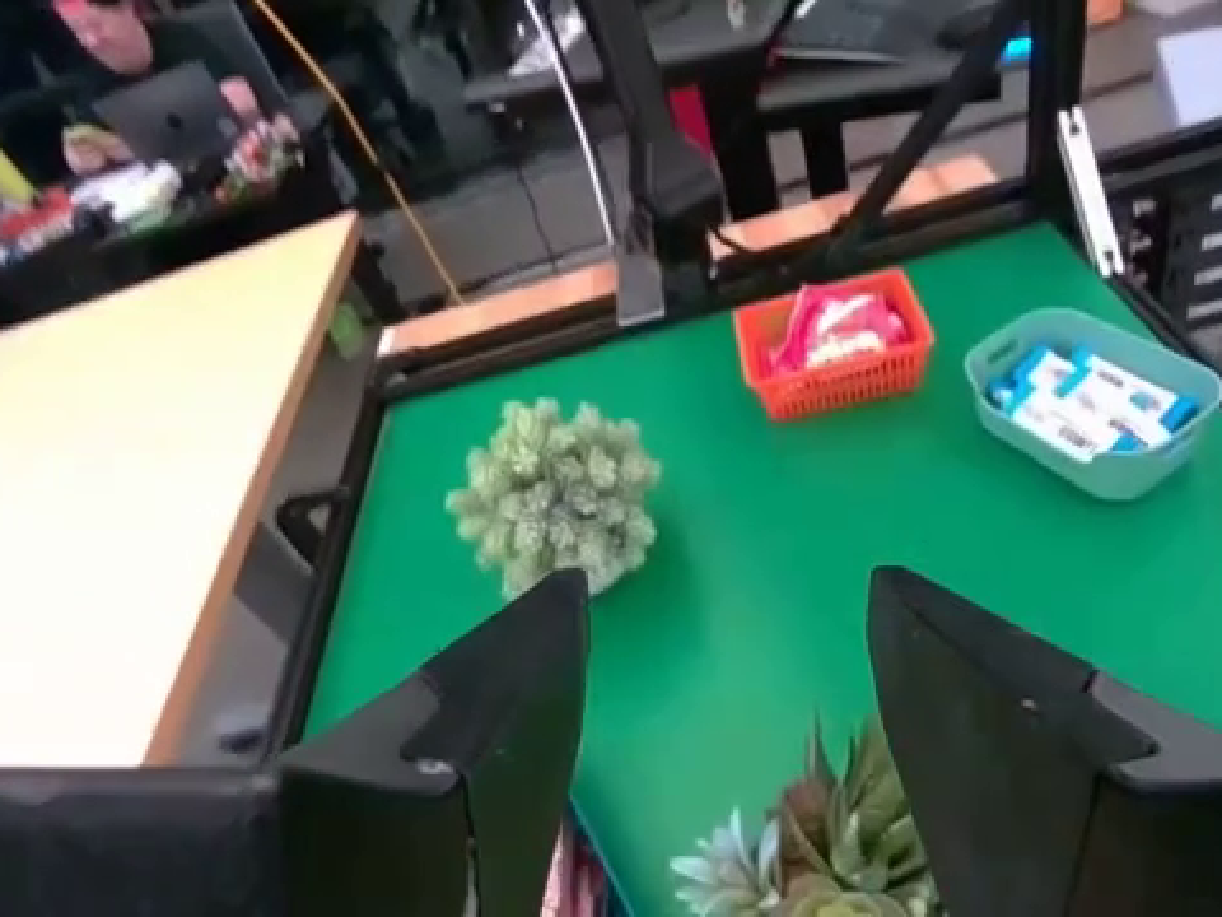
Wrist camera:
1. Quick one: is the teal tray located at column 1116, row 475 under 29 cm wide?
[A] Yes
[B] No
[A]
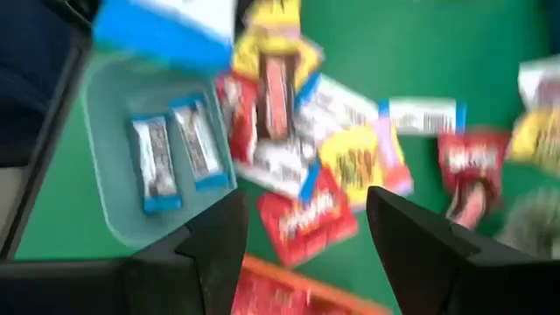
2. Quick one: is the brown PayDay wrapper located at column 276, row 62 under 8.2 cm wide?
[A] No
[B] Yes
[B]
